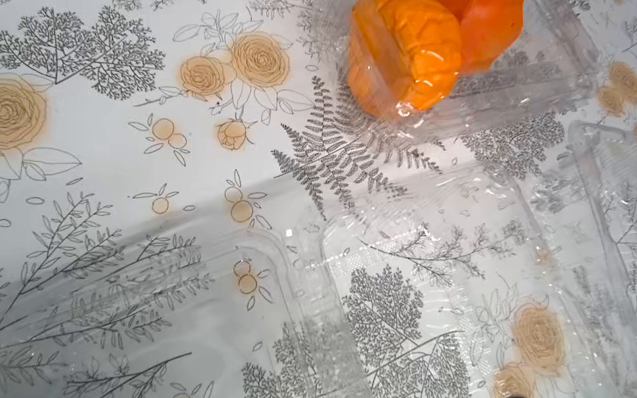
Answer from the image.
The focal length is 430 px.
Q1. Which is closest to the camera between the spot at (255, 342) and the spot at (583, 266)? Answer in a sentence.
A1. The spot at (255, 342) sits closer.

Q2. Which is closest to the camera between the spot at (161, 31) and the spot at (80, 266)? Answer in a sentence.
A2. The spot at (80, 266) sits closer.

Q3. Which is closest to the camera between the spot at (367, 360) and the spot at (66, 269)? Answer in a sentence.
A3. The spot at (66, 269) sits closer.

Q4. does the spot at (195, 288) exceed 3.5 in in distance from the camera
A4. yes

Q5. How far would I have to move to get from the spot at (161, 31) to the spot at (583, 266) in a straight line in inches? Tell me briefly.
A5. Close to 12.6 in.

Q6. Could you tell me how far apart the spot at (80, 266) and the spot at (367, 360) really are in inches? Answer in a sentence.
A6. That's roughly 5.9 in.

